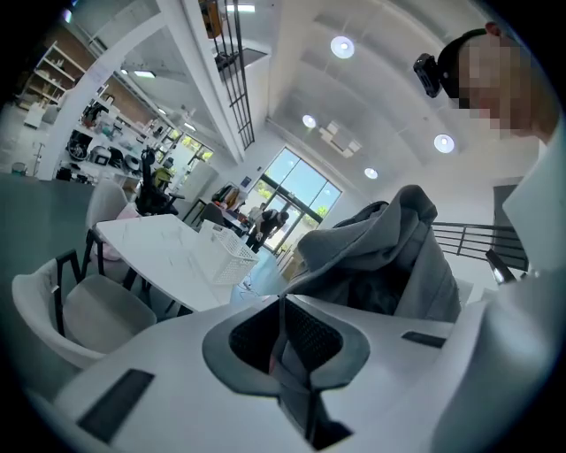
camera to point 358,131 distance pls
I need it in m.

3.96 metres.

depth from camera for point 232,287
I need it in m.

I'd estimate 0.71 metres.

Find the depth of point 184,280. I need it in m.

Somewhere near 0.50 metres.

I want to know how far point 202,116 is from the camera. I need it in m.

3.08 metres, roughly.

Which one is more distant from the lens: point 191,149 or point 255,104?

Looks like point 191,149.

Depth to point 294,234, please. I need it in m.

It's roughly 5.97 metres from the lens.

